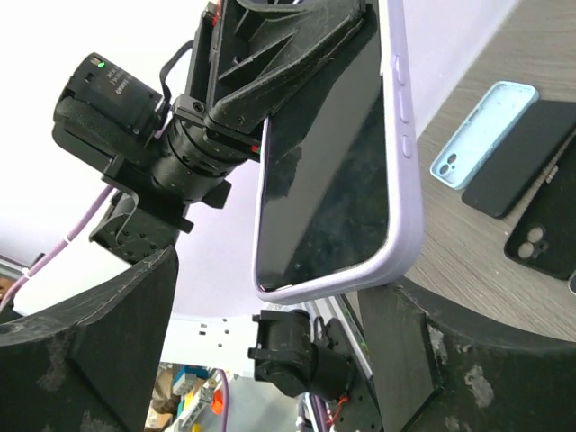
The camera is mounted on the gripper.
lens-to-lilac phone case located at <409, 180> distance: 0.106 m
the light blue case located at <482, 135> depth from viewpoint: 0.526 m
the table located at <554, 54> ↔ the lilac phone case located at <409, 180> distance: 0.526 m
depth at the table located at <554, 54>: 0.494 m
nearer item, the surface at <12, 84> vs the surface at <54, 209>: the surface at <12, 84>
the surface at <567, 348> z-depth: 0.045 m
